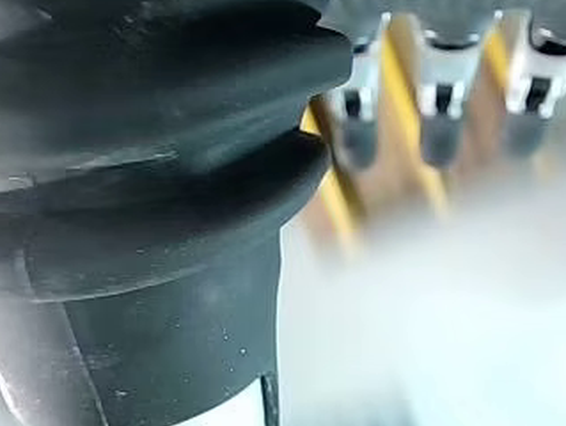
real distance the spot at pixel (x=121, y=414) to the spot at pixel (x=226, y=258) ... 2.9 centimetres.
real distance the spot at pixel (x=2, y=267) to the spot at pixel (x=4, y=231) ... 0.4 centimetres.
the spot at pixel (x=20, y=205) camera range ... 6.8 centimetres.
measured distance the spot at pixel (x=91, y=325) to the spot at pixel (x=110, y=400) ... 1.3 centimetres.
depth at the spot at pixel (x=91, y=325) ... 7.4 centimetres.
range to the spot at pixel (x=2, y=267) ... 6.6 centimetres.
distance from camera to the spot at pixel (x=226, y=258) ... 7.3 centimetres.
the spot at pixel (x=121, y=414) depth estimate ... 8.1 centimetres.
